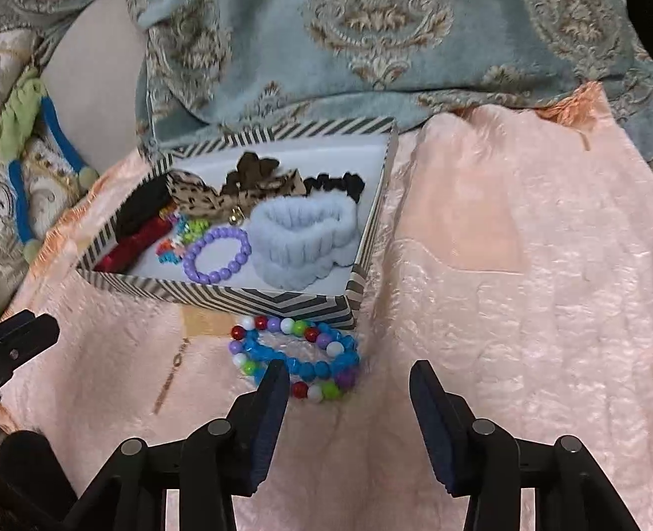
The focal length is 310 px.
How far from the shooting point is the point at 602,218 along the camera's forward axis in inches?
7.17

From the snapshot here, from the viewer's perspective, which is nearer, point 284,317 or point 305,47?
point 284,317

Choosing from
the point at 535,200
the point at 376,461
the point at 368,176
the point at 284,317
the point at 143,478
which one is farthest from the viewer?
the point at 368,176

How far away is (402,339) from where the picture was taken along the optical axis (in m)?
0.153

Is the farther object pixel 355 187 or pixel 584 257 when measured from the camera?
pixel 355 187

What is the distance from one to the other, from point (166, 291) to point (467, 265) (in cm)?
22.1

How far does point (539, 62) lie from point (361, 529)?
0.515 metres

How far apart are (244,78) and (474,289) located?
0.461m

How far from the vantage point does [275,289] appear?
21.5cm

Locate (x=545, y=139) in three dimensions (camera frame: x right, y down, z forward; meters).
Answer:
(0.233, -0.144, 0.250)

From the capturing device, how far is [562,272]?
0.164 m

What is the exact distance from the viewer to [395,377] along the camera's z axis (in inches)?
5.57

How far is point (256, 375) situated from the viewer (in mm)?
168

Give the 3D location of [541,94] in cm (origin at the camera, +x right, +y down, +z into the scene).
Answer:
(28.3, -24.0, 29.1)

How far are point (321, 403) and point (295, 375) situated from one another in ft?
0.074

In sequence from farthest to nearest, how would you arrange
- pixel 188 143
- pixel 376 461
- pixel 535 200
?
pixel 188 143, pixel 535 200, pixel 376 461

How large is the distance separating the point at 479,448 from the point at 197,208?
0.951 ft

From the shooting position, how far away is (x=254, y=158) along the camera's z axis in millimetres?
291

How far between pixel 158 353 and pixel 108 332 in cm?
8.6

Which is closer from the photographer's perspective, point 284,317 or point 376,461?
point 376,461

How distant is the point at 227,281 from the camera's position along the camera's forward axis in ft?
0.778

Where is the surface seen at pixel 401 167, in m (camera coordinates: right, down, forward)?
(0.070, -0.094, 0.275)

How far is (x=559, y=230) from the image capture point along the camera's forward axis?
18.7 centimetres
